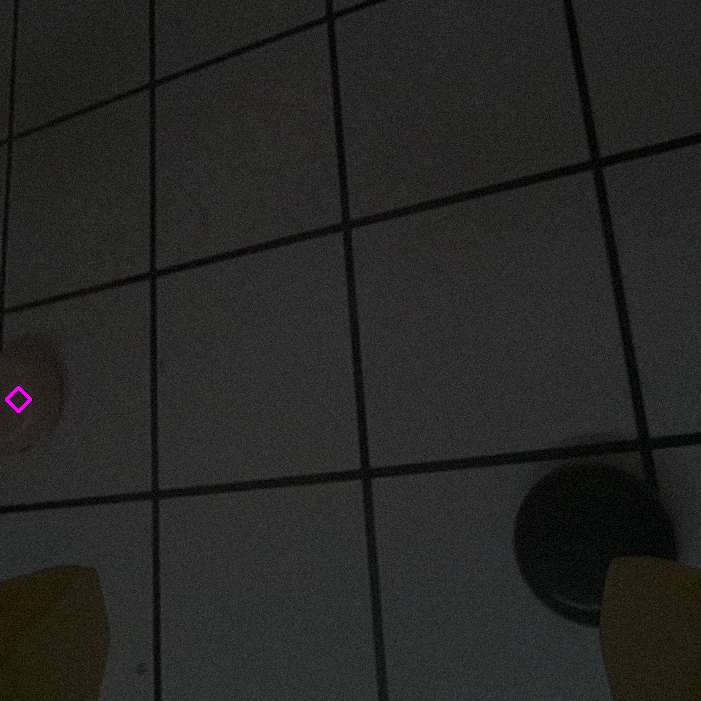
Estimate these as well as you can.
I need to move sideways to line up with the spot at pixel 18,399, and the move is 15.1 centimetres to the left.
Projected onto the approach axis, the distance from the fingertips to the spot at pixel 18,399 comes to 23.7 centimetres.
